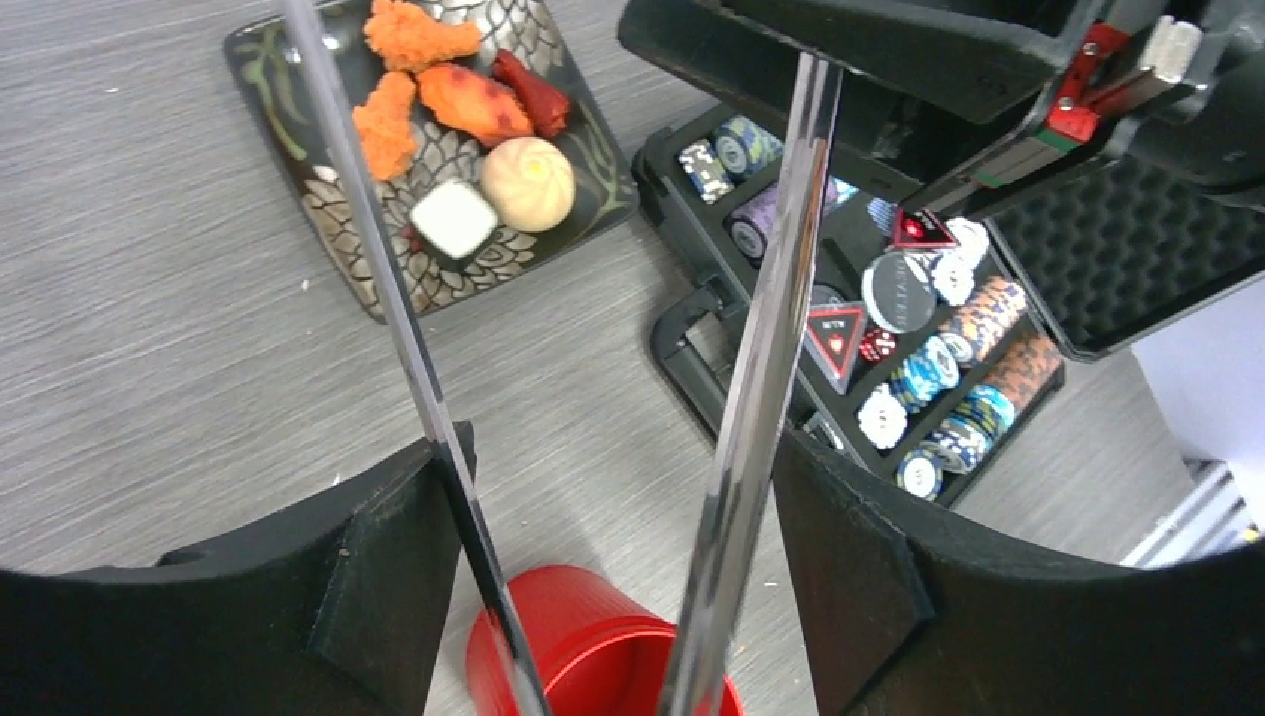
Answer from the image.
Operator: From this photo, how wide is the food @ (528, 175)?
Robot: roughly 53 millimetres
